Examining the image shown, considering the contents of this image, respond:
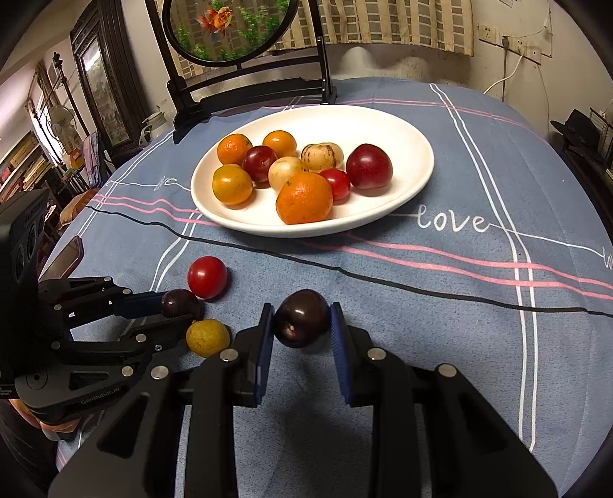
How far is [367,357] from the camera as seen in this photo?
7.5cm

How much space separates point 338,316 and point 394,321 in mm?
50

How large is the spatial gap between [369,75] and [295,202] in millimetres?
1011

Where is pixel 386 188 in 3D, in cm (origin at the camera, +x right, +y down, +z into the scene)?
(7.3, -5.5, 20.3)

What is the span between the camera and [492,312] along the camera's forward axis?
117 millimetres

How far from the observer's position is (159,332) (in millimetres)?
125

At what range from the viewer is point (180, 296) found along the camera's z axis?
148 mm

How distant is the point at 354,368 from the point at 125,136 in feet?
6.02

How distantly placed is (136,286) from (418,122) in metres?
0.41

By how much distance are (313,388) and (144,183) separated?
40.4 centimetres

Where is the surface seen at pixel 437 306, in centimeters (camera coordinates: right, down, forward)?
(8.4, 3.6, 13.3)

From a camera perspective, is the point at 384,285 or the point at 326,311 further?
the point at 384,285

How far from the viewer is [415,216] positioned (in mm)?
183

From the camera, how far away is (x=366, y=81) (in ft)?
1.47

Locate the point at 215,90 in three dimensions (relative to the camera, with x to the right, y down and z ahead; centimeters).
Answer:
(-50.0, -87.7, 102.6)

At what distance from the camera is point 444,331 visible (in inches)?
4.79

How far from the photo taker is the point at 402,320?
0.13m

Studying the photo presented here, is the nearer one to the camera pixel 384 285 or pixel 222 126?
pixel 384 285

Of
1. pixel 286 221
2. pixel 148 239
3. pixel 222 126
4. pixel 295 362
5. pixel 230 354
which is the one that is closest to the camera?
pixel 230 354

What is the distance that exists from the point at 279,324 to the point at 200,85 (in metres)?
0.54

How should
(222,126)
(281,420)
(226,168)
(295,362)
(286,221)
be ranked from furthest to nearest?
1. (222,126)
2. (226,168)
3. (286,221)
4. (295,362)
5. (281,420)

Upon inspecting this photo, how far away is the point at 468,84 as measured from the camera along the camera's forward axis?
642 mm
